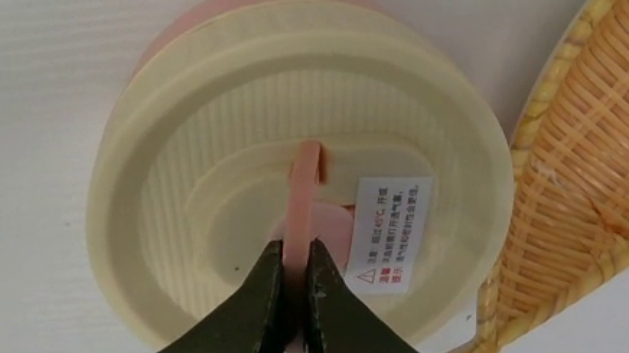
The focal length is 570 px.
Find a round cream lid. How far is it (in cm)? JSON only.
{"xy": [194, 216], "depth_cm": 14.5}
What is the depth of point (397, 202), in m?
0.15
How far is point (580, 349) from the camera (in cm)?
29.7
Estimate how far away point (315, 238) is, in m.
0.14
